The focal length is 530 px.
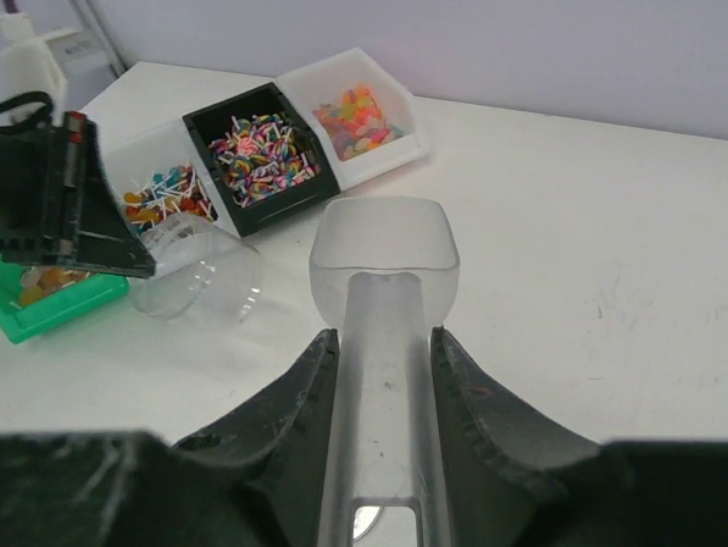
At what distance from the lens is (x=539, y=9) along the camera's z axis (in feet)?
1.853

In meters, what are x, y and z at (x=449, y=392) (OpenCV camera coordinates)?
(0.016, 0.022, 0.097)

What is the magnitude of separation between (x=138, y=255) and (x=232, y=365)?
0.473ft

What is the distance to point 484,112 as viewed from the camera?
0.678 meters

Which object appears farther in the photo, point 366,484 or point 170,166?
point 170,166

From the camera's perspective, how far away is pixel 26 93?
12.99 inches

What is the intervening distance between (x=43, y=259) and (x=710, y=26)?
620 mm

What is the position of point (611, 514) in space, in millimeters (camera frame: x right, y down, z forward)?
(16, 16, 33)

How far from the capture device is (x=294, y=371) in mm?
110

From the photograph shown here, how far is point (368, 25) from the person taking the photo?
0.675 m

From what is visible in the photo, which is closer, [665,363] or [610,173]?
[665,363]

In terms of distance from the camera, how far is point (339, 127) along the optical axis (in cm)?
66.2

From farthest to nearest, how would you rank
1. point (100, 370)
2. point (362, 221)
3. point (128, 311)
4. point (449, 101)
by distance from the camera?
point (449, 101), point (128, 311), point (100, 370), point (362, 221)

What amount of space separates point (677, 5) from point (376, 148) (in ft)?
1.095

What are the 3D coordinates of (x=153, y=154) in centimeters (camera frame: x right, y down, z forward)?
(-25.2, -14.3, 64.4)

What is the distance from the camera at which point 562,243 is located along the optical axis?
1.714ft

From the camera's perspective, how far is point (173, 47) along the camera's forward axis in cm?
85.6

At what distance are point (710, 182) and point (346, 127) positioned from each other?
41.7cm

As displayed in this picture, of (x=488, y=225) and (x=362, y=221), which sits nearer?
(x=362, y=221)

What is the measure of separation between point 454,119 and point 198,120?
31.8 centimetres

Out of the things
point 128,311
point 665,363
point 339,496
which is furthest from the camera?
point 128,311

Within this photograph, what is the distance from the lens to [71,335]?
0.556 meters

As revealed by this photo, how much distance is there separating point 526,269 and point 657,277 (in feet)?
0.397
